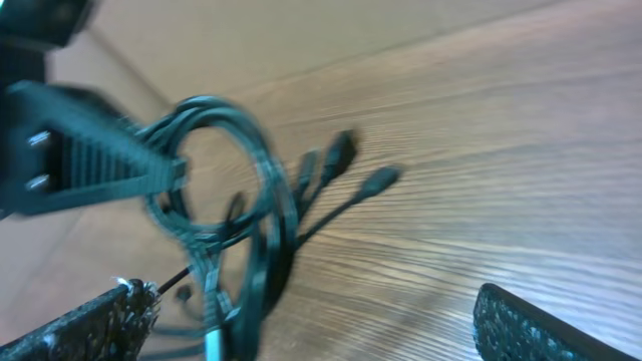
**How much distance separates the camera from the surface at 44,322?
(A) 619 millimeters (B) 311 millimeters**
A

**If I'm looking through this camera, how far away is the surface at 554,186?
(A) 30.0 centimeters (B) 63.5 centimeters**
A

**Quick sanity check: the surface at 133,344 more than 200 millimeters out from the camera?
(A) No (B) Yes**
A

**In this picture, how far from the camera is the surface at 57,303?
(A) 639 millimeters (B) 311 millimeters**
A

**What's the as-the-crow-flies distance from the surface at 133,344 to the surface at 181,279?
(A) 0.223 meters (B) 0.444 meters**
B

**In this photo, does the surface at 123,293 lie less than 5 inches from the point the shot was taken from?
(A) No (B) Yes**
B

